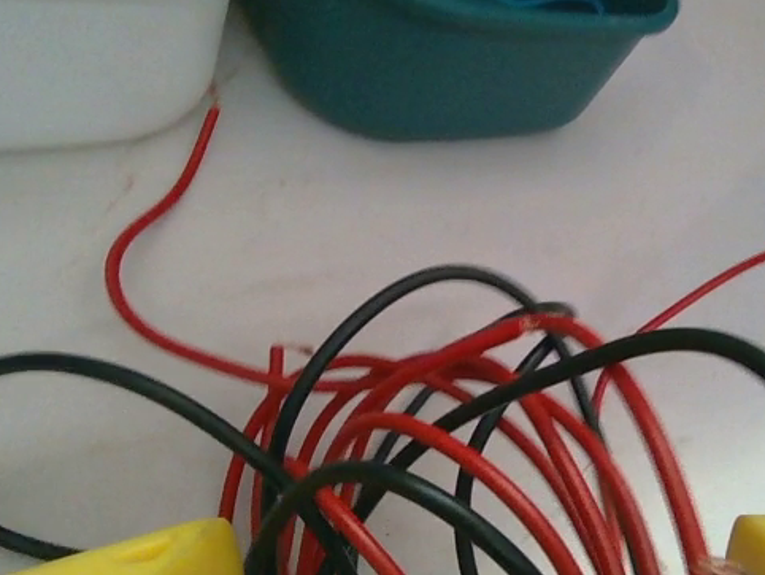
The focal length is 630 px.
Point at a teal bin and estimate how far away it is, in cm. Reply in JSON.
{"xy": [410, 38], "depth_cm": 18.5}
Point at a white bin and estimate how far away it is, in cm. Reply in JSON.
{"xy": [92, 32], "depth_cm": 13.7}
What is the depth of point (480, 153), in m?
0.247
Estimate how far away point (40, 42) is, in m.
0.133
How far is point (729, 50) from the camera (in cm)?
41.3
